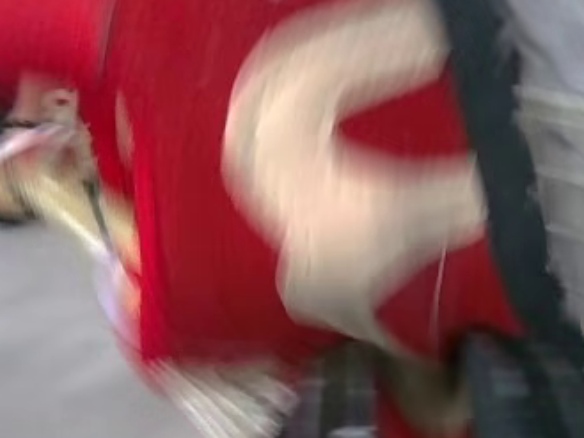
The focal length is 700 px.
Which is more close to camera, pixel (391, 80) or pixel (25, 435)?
pixel (391, 80)
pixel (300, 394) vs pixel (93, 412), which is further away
pixel (93, 412)
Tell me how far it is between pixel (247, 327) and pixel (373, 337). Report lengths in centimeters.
1.7cm
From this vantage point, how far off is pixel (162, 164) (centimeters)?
8.4cm
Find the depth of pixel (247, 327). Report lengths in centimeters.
8.8cm
